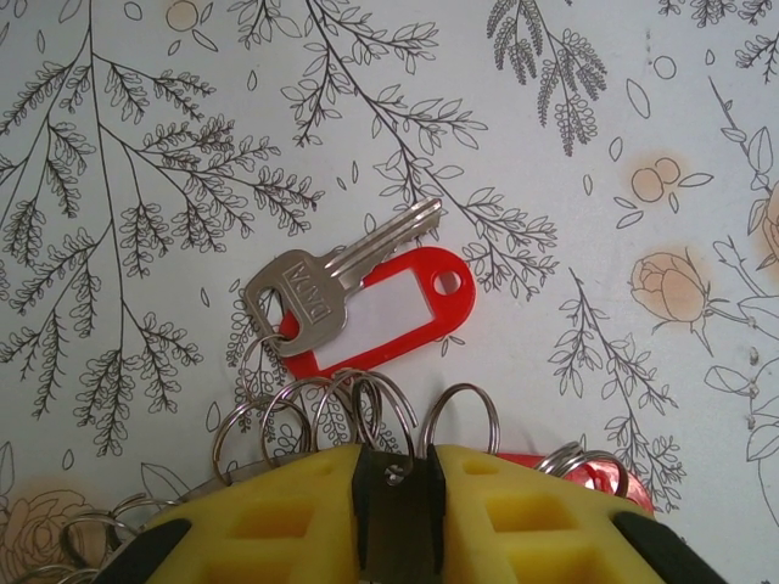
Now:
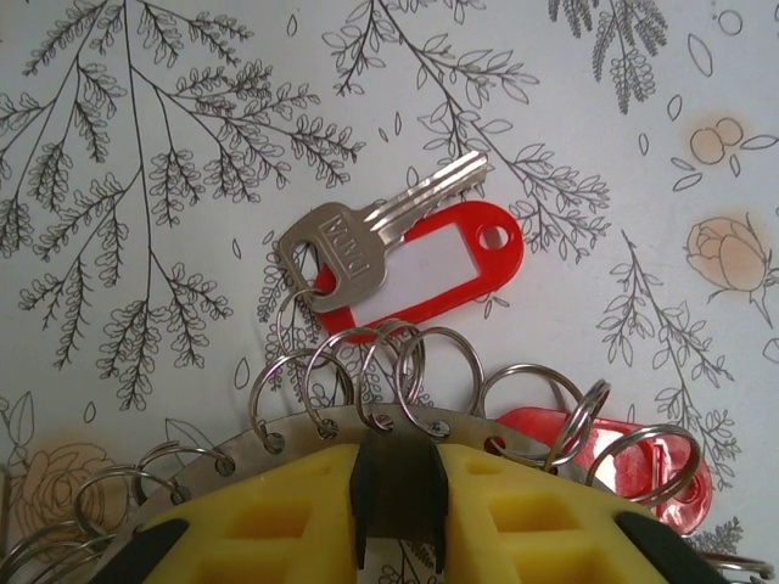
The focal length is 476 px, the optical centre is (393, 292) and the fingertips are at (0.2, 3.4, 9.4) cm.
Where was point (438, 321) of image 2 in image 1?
[397, 363]
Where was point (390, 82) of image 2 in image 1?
[346, 132]
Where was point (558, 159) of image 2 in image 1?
[507, 202]
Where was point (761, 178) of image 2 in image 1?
[698, 214]
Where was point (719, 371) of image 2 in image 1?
[664, 399]
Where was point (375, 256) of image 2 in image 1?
[336, 301]
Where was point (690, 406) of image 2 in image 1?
[638, 434]
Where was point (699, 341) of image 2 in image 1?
[644, 371]
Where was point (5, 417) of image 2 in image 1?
out of view
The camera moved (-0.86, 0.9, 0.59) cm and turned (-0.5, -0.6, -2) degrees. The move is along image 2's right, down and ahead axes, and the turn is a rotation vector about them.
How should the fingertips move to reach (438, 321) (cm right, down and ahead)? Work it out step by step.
In image 1: (397, 363)
Lens distortion: small
Corrected for the turn = (397, 363) rotated by (0.5, 0.6, 2) degrees = (400, 359)
Parallax in x = 400 - 438 = -38 px
Pixels from centre = 400 - 393 = 7 px
Depth = (focal length * move right - pixels from centre * move ahead) / parallax = (476 * (-0.86) - 7 * 0.59) / (-38) = (-409.36 - 4.13) / (-38) = -413.49 / (-38) = 10.9 cm
Right of the camera = (x - centre x) * depth / focal length = (438 - 393) * 10.9 / 476 = 1.0 cm
Down from the camera = (y - centre y) * depth / focal length = (321 - 292) * 10.9 / 476 = 0.7 cm
Offset = (right, down, depth) - fingertips = (1.0, 0.7, 10.9) - (0.2, 3.4, 9.4) = (0.8, -2.7, 1.5) cm
Between the fingers? no
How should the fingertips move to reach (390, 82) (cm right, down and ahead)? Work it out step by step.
In image 1: (346, 132)
Lens distortion: small
Corrected for the turn = (346, 132) rotated by (0.5, 0.6, 2) degrees = (357, 126)
Parallax in y = 126 - 82 = 44 px
Pixels from centre = 126 - 292 = -166 px
Depth = (focal length * move down - pixels from centre * move ahead) / parallax = (476 * 0.9 - (-166) * 0.59) / 44 = (428.4 - (-97.94)) / 44 = 526.34 / 44 = 12.0 cm
Right of the camera = (x - centre x) * depth / focal length = (390 - 393) * 12.0 / 476 = -0.1 cm
Down from the camera = (y - centre y) * depth / focal length = (82 - 292) * 12.0 / 476 = -5.3 cm
Offset = (right, down, depth) - fingertips = (-0.1, -5.3, 12.0) - (0.2, 3.4, 9.4) = (-0.3, -8.7, 2.6) cm
Between the fingers? no
